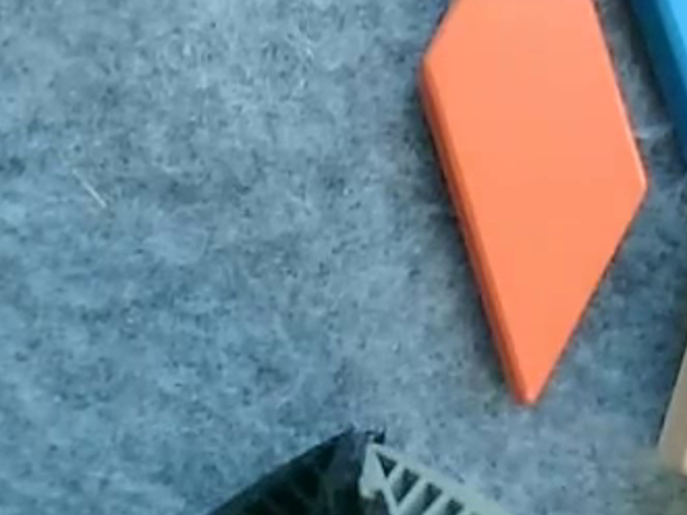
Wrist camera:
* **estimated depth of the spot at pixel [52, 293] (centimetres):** 13
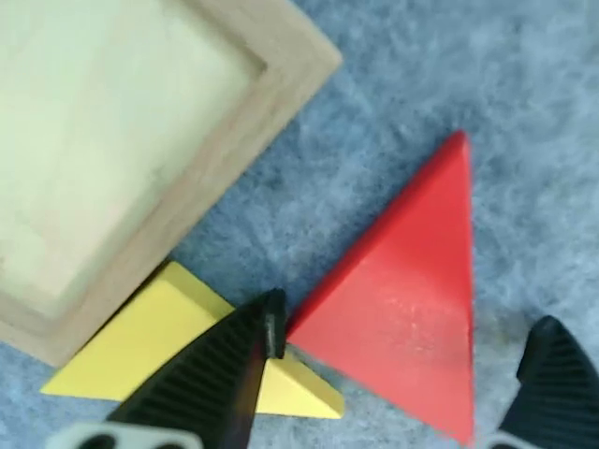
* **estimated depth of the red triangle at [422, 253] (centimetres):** 10
